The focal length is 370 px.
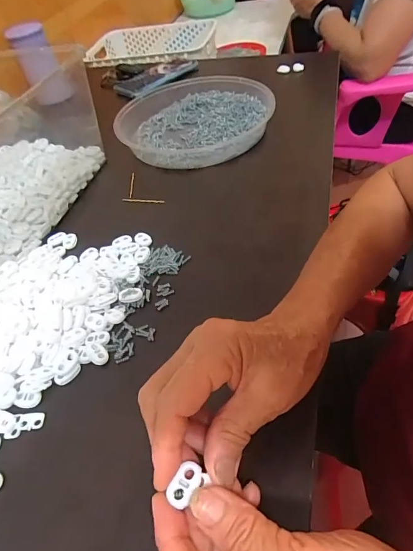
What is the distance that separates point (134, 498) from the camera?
0.25 meters

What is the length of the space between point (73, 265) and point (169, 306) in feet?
0.41

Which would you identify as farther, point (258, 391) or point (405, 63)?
point (405, 63)

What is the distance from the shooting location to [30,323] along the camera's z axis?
1.105ft

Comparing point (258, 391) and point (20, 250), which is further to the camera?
point (20, 250)

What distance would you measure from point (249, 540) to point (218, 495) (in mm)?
24

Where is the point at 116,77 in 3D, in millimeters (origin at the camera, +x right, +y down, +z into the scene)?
(-183, -407, 767)

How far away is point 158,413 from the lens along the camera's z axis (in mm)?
199

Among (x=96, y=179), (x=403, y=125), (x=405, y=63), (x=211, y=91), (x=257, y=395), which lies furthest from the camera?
(x=403, y=125)

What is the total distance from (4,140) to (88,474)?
56.2 centimetres

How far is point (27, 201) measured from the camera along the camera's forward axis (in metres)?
0.47

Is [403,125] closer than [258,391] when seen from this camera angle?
No

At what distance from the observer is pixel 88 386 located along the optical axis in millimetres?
315

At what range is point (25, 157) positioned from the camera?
54.2 cm

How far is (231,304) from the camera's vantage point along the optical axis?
35.4 cm

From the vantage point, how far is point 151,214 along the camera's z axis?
0.45 meters

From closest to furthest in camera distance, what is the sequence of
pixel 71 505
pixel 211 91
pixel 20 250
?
pixel 71 505, pixel 20 250, pixel 211 91

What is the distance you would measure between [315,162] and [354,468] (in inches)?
16.33

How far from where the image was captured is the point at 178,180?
1.612 ft

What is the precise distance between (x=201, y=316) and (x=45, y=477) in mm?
170

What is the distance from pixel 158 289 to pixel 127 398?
109 millimetres

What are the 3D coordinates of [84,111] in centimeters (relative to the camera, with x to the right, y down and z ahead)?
(-19.6, -26.9, 61.4)

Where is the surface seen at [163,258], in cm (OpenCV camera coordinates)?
(-4.4, -1.8, 39.3)
